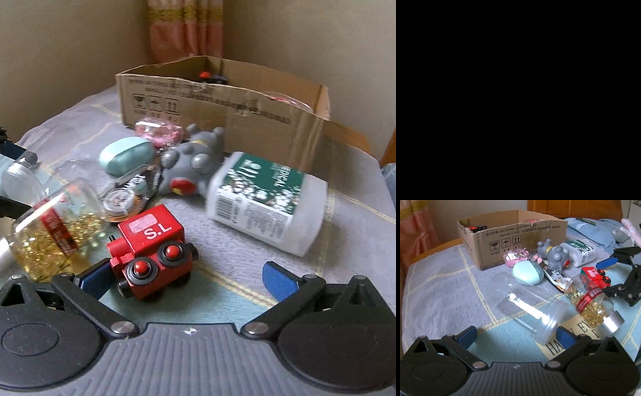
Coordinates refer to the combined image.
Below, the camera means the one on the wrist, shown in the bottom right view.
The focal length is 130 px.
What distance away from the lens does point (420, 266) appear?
0.831 feet

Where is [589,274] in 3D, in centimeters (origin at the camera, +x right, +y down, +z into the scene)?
(12.2, -4.0, 19.7)

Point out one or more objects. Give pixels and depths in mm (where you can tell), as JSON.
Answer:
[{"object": "pink packet", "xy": [516, 257], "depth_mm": 235}, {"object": "cardboard box", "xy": [511, 235], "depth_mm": 222}, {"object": "mint oval case", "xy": [528, 273], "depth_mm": 202}, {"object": "clear plastic jar", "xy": [533, 314]}, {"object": "wooden headboard", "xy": [574, 200], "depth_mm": 788}]

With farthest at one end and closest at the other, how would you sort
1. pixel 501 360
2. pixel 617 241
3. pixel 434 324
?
1. pixel 617 241
2. pixel 434 324
3. pixel 501 360

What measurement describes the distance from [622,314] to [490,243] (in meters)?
0.269

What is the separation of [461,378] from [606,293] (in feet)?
0.699

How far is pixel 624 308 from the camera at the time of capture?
0.180m

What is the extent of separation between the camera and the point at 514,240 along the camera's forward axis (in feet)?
0.764

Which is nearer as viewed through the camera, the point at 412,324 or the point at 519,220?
the point at 412,324

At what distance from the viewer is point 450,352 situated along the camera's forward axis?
7.1 cm

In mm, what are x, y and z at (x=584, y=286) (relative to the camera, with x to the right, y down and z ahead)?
(86, -15, 154)

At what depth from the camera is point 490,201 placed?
71.2cm

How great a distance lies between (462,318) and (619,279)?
1.130ft

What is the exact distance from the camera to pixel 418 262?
27.0cm

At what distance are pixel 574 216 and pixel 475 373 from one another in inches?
49.18

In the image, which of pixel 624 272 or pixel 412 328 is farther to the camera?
pixel 624 272

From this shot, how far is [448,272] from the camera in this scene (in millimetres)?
228

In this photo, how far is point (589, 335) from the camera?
148 millimetres
